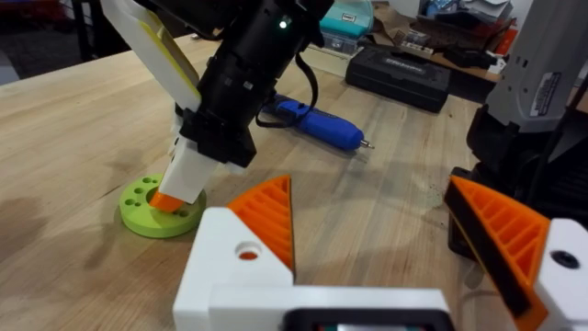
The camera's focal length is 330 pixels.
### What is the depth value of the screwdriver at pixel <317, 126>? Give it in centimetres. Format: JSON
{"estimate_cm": 55.3}

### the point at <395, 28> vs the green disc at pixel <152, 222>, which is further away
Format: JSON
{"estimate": "point at <395, 28>"}

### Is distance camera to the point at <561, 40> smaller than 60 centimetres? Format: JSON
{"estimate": true}

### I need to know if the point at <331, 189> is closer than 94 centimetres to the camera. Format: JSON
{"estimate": true}

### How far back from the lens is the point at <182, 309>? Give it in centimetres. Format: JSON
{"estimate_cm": 8.9}

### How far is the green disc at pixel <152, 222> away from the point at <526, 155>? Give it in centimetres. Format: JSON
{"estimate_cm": 38.7}

